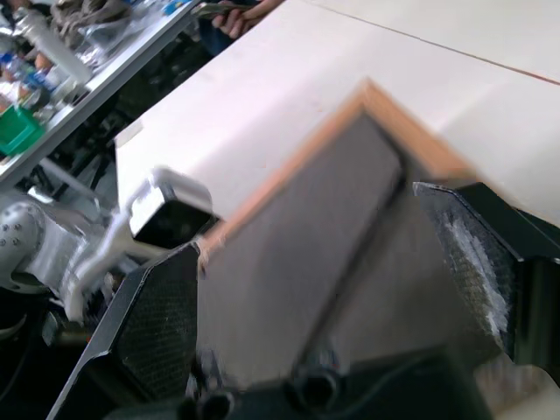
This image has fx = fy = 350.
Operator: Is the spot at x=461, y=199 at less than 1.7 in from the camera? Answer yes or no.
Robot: No.
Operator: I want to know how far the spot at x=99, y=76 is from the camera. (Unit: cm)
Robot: About 99.4 cm from the camera.
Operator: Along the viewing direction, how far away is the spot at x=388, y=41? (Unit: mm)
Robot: I'd say 417 mm.
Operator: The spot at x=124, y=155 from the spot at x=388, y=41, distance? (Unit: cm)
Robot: approx 39.3 cm
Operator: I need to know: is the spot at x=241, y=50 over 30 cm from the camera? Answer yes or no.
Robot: Yes.
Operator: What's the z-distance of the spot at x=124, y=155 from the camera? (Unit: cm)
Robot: Maybe 51.0 cm.
